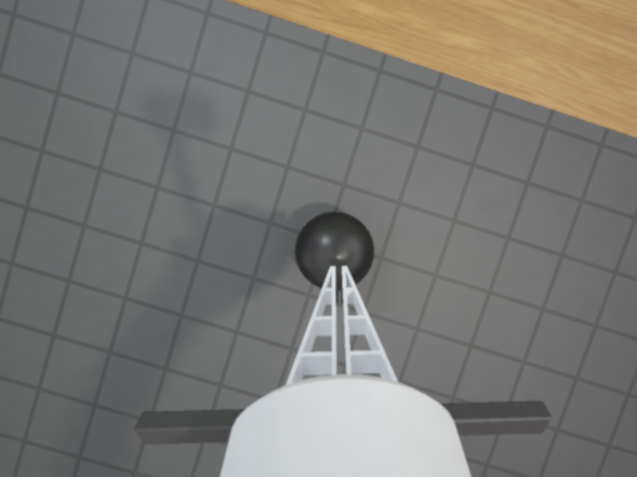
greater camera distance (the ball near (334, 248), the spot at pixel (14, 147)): spot at pixel (14, 147)
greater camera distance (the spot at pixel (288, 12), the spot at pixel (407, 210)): spot at pixel (288, 12)
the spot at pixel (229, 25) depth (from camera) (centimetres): 28.6
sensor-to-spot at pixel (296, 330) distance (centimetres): 31.2
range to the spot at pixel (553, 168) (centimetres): 28.3
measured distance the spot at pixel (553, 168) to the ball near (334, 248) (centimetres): 22.8
